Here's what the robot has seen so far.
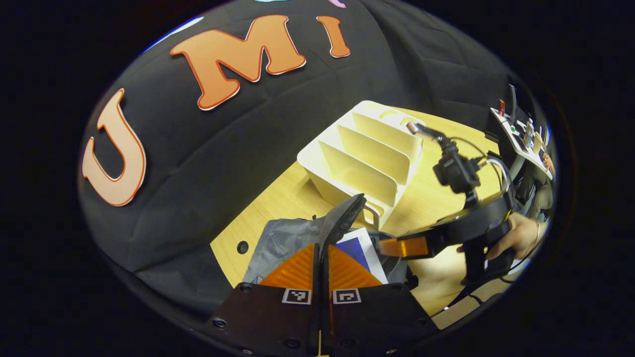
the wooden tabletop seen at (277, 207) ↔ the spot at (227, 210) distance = 20 centimetres
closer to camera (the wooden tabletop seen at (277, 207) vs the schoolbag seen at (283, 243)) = The schoolbag
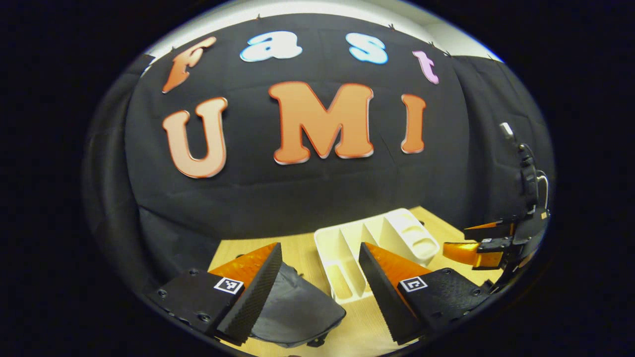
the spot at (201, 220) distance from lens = 57 centimetres
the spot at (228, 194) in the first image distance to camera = 49 centimetres
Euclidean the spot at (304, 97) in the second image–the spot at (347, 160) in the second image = 30 centimetres
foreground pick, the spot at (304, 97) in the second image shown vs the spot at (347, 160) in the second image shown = The spot at (304, 97) in the second image shown
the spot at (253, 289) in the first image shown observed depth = 6 centimetres
